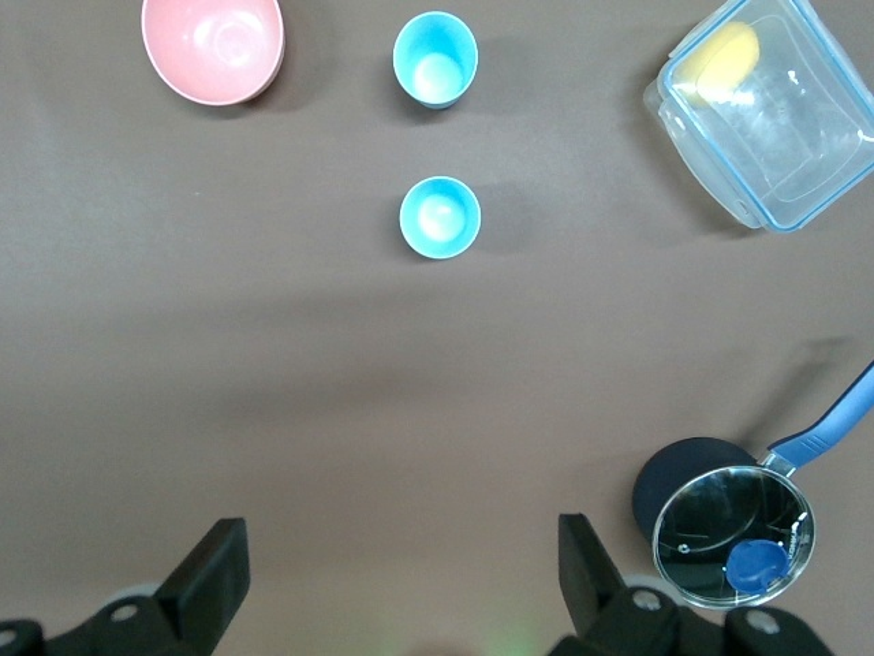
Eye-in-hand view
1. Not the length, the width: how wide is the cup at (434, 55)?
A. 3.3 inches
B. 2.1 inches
A.
